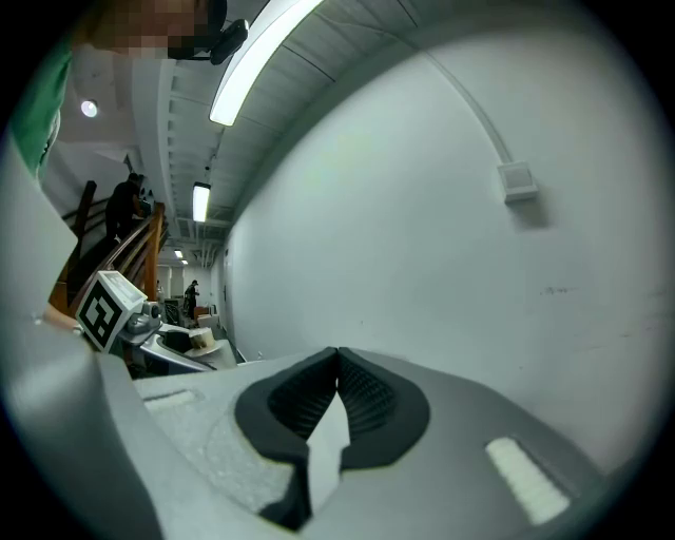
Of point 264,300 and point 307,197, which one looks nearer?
point 307,197

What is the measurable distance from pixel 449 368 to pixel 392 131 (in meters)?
0.832

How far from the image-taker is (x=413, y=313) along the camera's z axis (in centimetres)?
44.3

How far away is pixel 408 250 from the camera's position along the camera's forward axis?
464 millimetres

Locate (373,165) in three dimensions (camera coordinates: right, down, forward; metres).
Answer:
(0.137, -0.409, 0.555)

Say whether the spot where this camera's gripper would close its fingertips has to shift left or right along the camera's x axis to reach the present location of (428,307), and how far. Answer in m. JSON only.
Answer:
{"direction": "right", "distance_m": 0.262}

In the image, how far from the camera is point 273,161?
132.7 centimetres

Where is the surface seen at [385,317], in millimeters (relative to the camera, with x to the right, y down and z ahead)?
(155, 164, 508)

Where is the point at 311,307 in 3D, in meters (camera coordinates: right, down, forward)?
(-0.139, 0.196, 0.789)

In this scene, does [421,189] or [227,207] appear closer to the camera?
[421,189]

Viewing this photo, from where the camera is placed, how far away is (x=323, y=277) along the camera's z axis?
28.90 inches

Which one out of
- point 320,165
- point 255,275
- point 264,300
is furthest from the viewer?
point 255,275

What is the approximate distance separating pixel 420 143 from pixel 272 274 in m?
1.150

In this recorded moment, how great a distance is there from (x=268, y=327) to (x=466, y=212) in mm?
1396

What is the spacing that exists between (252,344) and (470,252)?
1956 millimetres

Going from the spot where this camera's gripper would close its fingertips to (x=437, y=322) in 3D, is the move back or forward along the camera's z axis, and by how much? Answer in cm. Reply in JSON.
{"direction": "forward", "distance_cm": 28.6}

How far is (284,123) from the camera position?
44.74 inches

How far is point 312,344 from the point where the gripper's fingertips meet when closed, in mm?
762

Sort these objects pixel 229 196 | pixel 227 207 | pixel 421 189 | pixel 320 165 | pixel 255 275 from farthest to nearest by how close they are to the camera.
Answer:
pixel 227 207 → pixel 229 196 → pixel 255 275 → pixel 320 165 → pixel 421 189

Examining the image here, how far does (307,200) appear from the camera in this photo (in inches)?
33.72

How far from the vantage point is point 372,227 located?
0.557m

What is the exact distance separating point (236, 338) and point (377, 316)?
2581 mm

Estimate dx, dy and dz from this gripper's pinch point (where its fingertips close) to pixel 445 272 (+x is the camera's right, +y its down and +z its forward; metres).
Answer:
(0.296, -0.043, 0.280)

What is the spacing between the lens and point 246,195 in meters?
1.972

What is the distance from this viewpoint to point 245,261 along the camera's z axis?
173.6 centimetres

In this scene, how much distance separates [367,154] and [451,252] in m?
0.510
